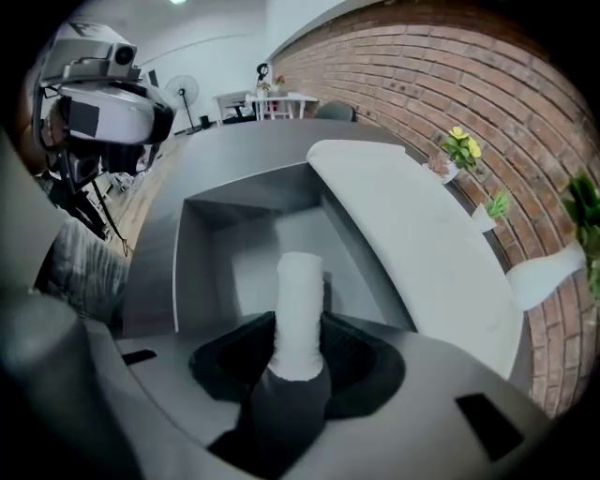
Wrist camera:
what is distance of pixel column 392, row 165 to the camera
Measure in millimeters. ~120mm
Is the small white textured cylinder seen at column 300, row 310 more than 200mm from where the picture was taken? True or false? false
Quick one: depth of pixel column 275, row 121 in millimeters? ~415mm
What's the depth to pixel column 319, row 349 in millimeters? ~85mm
